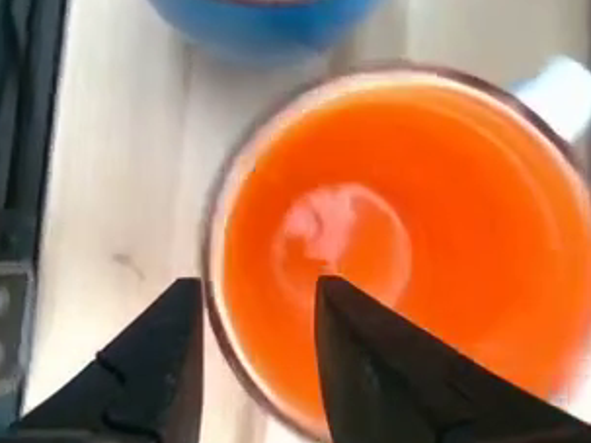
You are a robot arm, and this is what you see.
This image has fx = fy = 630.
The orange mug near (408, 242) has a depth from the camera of 19.1 cm.
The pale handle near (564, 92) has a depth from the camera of 16.5 cm.
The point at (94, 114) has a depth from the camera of 23.8 cm.
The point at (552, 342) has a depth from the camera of 15.1 cm.
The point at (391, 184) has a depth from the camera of 18.0 cm.
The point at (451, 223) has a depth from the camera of 17.9 cm.
